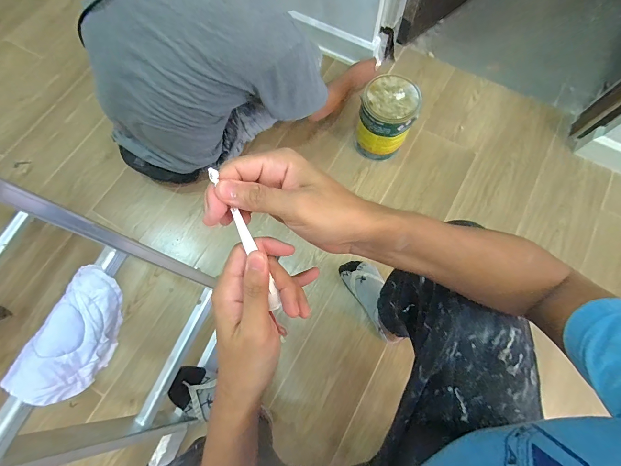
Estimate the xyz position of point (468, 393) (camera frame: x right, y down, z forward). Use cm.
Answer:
(21.6, 21.9, 41.3)

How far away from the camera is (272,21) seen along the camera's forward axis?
613 millimetres

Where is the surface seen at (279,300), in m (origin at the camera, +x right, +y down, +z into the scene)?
(-0.028, 0.060, 0.269)

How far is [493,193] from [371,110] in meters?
0.479

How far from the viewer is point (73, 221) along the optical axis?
15.30 inches

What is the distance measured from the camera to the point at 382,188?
972 millimetres

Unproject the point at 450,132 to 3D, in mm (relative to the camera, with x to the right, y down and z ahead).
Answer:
(485, -349, 1049)

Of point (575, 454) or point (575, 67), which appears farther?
point (575, 67)

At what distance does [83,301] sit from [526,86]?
1449 millimetres

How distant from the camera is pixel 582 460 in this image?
0.225 m

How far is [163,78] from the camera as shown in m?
0.631

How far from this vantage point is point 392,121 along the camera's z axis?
823 mm

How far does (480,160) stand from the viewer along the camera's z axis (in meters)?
0.991

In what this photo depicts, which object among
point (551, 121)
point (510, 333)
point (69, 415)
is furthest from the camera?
point (551, 121)

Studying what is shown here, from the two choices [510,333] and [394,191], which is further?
[394,191]

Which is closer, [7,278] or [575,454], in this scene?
[575,454]

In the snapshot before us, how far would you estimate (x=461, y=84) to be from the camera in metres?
1.079

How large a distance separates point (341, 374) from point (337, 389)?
3.8 centimetres

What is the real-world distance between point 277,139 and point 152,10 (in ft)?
1.754

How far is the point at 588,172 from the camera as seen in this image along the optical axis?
0.939 metres

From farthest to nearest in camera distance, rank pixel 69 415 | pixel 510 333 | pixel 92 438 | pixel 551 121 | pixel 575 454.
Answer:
1. pixel 551 121
2. pixel 69 415
3. pixel 92 438
4. pixel 510 333
5. pixel 575 454

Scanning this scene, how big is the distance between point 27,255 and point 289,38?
3.158ft

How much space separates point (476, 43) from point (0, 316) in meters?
1.808
